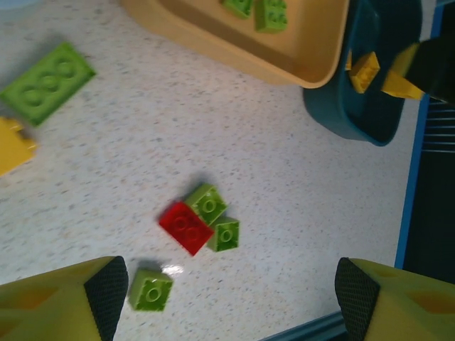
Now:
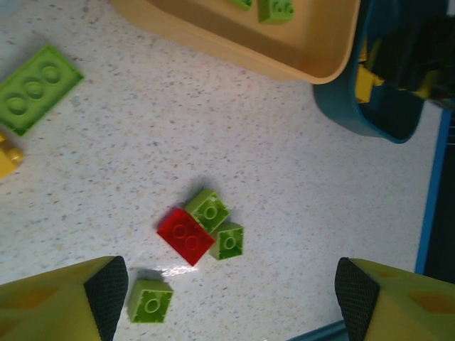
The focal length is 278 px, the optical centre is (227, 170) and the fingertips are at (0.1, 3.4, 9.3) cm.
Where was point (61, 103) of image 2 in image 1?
[73, 98]
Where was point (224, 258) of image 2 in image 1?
[221, 251]
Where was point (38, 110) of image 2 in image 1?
[52, 103]
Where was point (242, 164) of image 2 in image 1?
[237, 162]
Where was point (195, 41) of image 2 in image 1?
[198, 44]
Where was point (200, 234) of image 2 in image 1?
[200, 226]
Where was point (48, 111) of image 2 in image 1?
[61, 104]
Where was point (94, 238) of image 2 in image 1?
[98, 228]
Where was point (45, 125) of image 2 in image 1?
[57, 117]
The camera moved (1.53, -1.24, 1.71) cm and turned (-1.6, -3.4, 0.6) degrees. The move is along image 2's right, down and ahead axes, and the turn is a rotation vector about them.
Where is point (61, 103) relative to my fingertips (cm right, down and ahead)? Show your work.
Match in image 1: (73, 98)
Lens distortion: small
With the camera's turn undone = (73, 98) rotated by (1.6, 3.4, -0.6) degrees = (92, 93)
Parallax in x = 92 - 61 = 31 px
Pixels from centre = 92 - 227 = -135 px
Depth = (focal length · move right - pixels from centre · move ahead) / parallax = (278 · 1.53 - (-135) · 1.71) / 31 = (425.34 - (-230.85)) / 31 = 656.19 / 31 = 21.2 cm
Right of the camera = (x - centre x) · depth / focal length = (61 - 227) · 21.2 / 278 = -12.7 cm
Down from the camera = (y - centre y) · depth / focal length = (103 - 170) · 21.2 / 278 = -5.1 cm
Offset = (right, down, depth) - fingertips = (-12.7, -5.1, 21.2) - (0.1, 3.4, 9.3) = (-12.8, -8.5, 11.9) cm
If I closed now, would that point be between the fingertips? no
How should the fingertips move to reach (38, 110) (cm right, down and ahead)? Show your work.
Match in image 1: (52, 103)
Lens distortion: small
With the camera's turn undone = (52, 103) rotated by (1.6, 3.4, -0.6) degrees = (72, 99)
Parallax in x = 72 - 38 = 34 px
Pixels from centre = 72 - 227 = -155 px
Depth = (focal length · move right - pixels from centre · move ahead) / parallax = (278 · 1.53 - (-155) · 1.71) / 34 = (425.34 - (-265.05)) / 34 = 690.39 / 34 = 20.3 cm
Right of the camera ≈ -14.0 cm
Down from the camera ≈ -4.4 cm
Offset = (right, down, depth) - fingertips = (-14.0, -4.4, 20.3) - (0.1, 3.4, 9.3) = (-14.1, -7.8, 11.0) cm
If I closed now, would that point be between the fingertips? no
